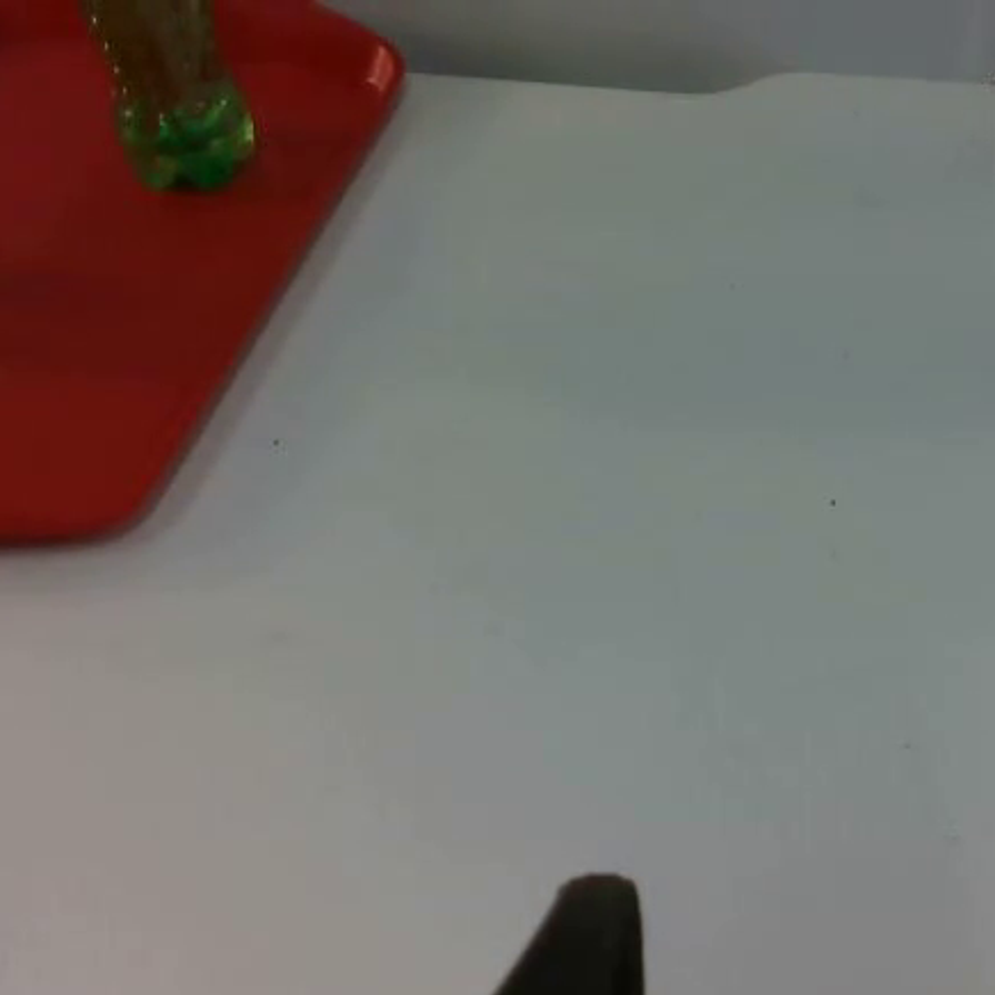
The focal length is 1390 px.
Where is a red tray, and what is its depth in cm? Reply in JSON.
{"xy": [126, 297], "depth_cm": 60.0}
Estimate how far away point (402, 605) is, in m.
0.497
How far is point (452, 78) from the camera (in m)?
0.725
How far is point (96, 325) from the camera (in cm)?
58.8
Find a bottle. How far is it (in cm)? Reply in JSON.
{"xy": [183, 119], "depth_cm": 63.0}
